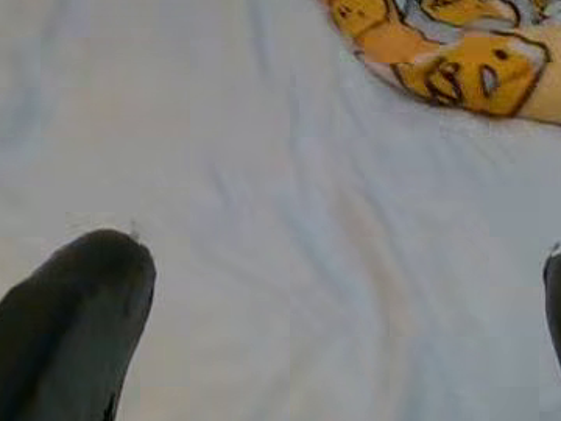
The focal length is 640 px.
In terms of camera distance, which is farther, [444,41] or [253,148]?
[444,41]

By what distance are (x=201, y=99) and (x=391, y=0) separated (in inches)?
9.91

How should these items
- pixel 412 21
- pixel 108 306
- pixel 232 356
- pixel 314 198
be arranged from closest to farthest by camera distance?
pixel 108 306
pixel 232 356
pixel 314 198
pixel 412 21

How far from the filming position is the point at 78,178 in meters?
0.378

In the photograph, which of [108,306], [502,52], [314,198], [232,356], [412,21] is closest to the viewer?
[108,306]

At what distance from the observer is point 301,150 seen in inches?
16.11

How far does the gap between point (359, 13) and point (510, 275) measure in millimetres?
339

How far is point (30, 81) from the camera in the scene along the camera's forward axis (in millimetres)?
477

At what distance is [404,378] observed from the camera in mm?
276

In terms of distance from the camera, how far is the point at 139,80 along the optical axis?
0.488 metres

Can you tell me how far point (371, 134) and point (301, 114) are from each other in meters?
0.053

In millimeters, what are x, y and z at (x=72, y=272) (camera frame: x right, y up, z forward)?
(-27, -8, 83)

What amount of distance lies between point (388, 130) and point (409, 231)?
0.360 feet

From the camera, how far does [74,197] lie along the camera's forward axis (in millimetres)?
363

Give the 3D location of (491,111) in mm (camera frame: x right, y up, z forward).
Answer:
(153, 71, 457)

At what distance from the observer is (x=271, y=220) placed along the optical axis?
1.153ft

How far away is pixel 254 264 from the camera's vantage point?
1.062 ft

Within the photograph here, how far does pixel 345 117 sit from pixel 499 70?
11.9cm

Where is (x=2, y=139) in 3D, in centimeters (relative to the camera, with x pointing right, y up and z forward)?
(-17.8, 4.5, 41.0)

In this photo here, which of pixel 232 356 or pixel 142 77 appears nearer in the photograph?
pixel 232 356

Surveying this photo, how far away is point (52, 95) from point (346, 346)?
29.8cm

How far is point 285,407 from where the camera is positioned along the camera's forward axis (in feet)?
0.864
